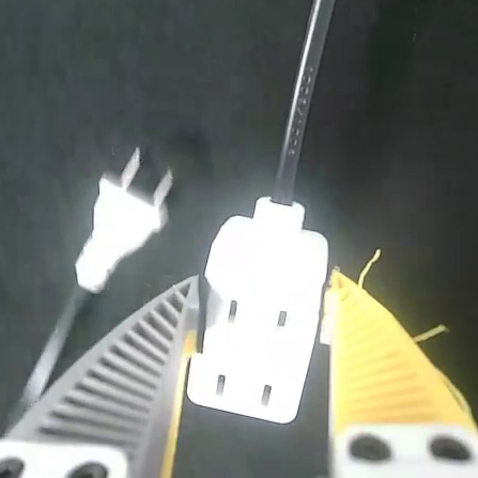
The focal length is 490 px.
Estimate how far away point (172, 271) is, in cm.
18.8
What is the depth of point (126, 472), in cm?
6.8
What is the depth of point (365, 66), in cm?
16.3
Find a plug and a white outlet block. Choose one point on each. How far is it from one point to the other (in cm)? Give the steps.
Plug: pixel (128, 213), depth ≈ 17.8 cm
White outlet block: pixel (266, 266), depth ≈ 12.8 cm
Difference across the image ≈ 5.3 cm
Depth difference = 17.8 − 12.8 = 5.0 cm
Distance = √(difference across the image² + depth difference²) = √(5.3² + 5.0²) = 7.3 cm
